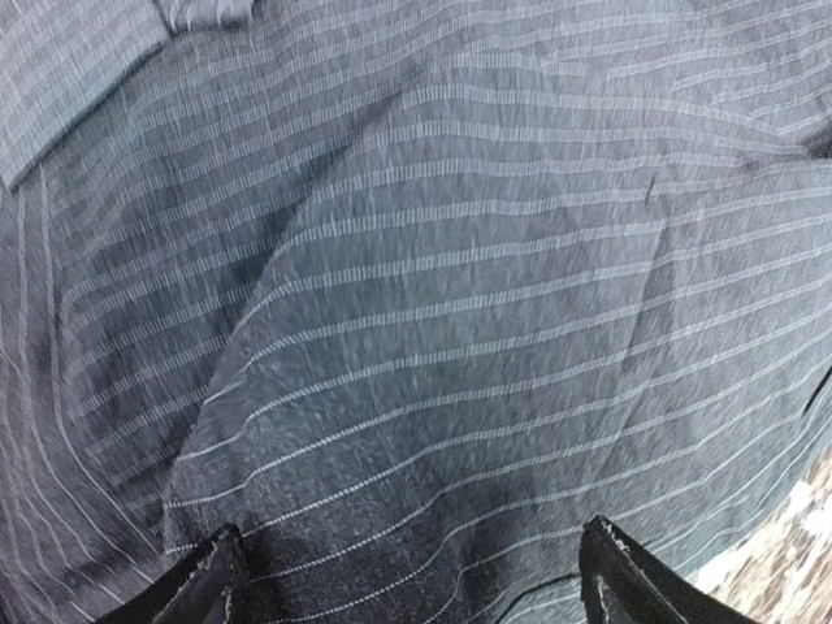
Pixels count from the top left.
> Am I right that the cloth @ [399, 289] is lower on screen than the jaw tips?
No.
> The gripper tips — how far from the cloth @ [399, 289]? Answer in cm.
6.6 cm.
